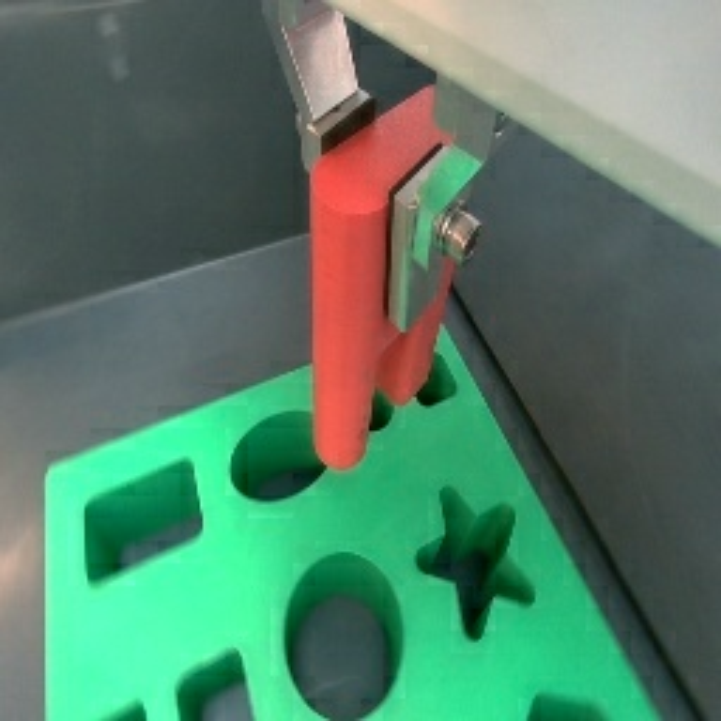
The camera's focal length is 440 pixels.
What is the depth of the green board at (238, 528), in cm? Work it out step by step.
True span ~ 24.7 cm
Opposite edges: (49, 528), (553, 528)
Apparent span = 553 - 49 = 504 px
Depth = focal length * true span / apparent span = 440 * 24.7 / 504 = 21.6 cm
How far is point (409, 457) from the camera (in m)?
0.236
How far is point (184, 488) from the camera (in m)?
0.242
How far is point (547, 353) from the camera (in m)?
0.303
